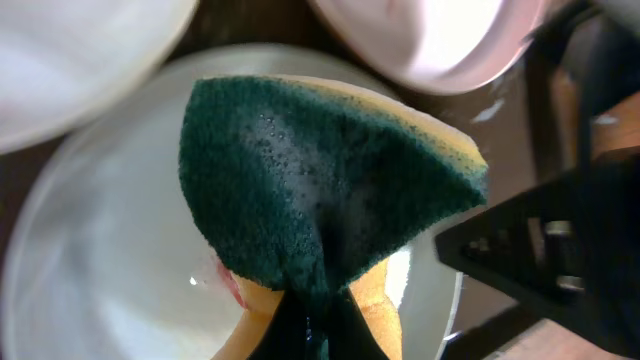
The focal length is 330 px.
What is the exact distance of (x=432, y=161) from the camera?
0.257 ft

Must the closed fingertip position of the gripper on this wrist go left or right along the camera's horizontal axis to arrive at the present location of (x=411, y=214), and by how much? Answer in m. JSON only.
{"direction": "right", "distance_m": 0.023}

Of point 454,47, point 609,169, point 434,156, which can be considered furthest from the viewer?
point 454,47

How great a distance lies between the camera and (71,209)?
122 millimetres

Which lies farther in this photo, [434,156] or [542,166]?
[542,166]

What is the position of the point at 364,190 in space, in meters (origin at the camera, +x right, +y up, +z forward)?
(0.011, -0.002, 0.081)

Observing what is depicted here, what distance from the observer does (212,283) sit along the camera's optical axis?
5.65 inches

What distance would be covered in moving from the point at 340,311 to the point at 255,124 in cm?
4.8

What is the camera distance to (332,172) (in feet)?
0.265

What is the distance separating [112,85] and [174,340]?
0.354 ft

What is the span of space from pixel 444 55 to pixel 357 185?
15.9 centimetres

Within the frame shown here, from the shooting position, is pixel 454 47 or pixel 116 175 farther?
pixel 454 47

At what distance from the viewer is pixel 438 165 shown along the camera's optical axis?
78 mm

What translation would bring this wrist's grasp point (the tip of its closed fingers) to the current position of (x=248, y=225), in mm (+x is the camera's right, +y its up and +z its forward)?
(-17, 22, -13)

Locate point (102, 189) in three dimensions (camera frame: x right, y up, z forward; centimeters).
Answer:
(-8.6, -0.3, 12.6)

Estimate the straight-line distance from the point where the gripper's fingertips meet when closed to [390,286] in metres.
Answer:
0.100

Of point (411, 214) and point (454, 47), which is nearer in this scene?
point (411, 214)

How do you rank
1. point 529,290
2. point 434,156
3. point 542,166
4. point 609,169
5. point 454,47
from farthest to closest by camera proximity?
point 542,166 → point 454,47 → point 529,290 → point 609,169 → point 434,156

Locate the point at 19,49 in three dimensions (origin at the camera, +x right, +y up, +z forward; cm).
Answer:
(-10.6, 4.6, 11.3)

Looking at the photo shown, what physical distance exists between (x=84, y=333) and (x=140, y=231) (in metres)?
0.043

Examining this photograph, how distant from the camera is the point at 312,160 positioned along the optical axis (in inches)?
3.18

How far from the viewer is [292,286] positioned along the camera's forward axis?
8.1 centimetres

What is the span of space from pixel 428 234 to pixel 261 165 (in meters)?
0.143

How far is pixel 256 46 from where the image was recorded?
15.4 cm

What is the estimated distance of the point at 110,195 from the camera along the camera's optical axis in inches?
5.02

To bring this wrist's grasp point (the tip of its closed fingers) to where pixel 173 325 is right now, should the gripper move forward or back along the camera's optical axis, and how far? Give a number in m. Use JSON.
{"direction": "forward", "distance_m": 0.041}

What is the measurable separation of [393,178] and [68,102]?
0.121 meters
